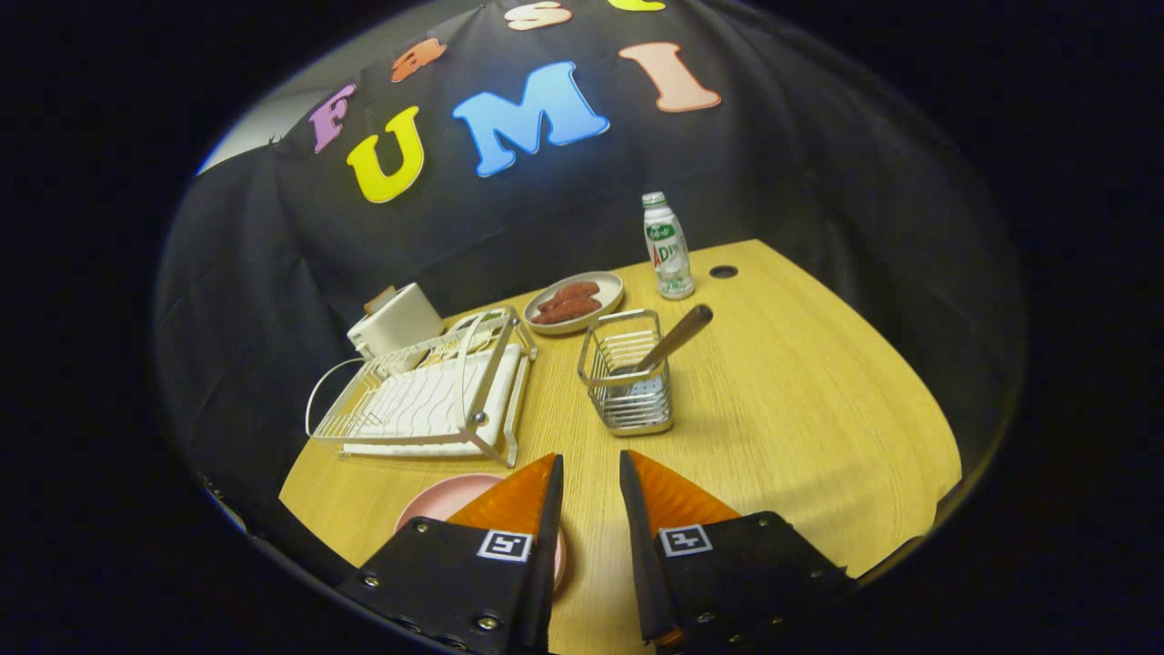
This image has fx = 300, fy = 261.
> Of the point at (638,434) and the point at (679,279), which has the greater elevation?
point at (679,279)
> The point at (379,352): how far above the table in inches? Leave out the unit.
3.9
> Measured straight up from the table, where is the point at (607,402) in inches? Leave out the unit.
1.5
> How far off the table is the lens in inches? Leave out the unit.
9.8
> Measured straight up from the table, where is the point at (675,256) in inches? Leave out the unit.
3.8
